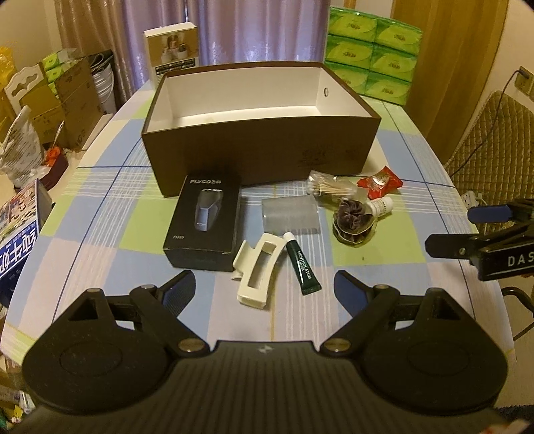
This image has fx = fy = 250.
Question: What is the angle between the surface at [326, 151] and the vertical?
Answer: 2 degrees

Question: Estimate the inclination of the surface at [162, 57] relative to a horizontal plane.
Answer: 89 degrees

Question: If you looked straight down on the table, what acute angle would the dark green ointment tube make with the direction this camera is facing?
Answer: 28 degrees

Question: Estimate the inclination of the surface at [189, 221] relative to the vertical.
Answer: 87 degrees

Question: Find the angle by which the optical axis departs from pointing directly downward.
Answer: 38 degrees

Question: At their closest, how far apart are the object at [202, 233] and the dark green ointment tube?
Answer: 0.06 meters

